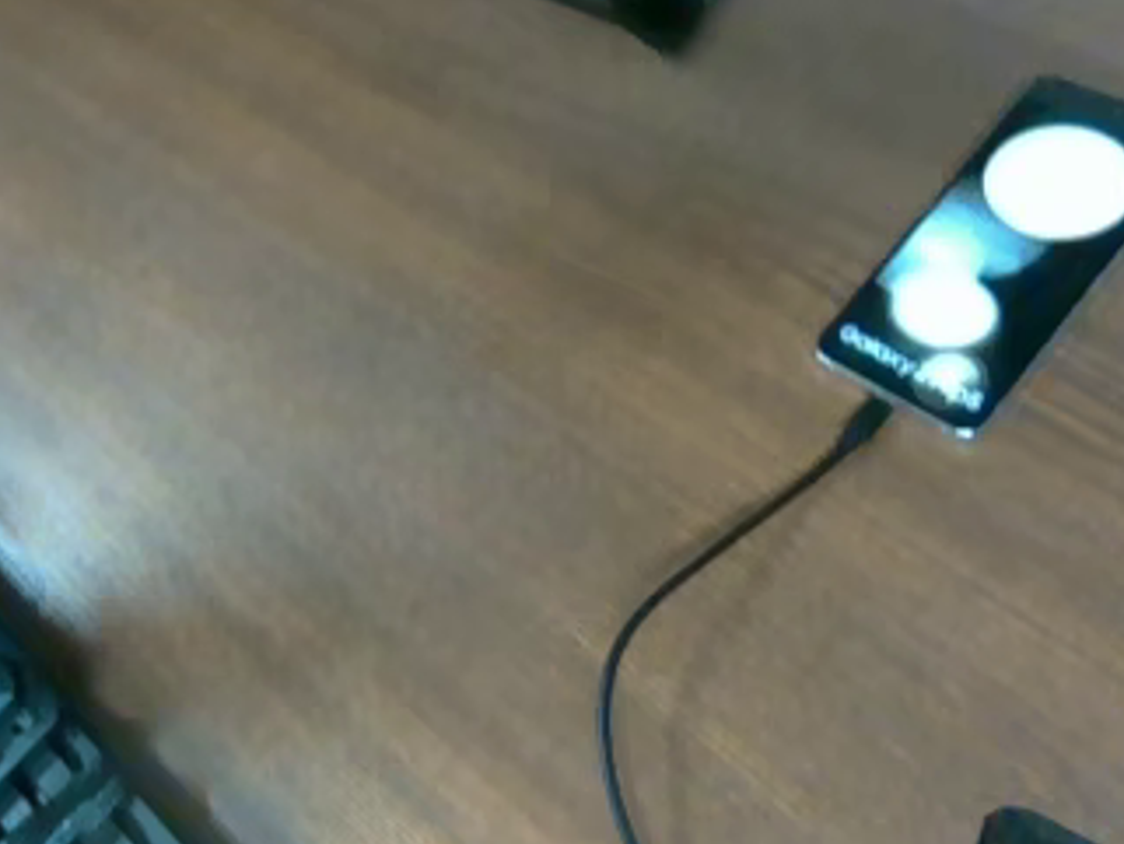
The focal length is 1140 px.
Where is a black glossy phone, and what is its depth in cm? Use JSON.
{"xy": [940, 334], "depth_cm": 44.4}
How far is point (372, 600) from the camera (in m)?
0.462
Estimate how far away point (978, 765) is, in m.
0.373
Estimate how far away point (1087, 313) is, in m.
0.432
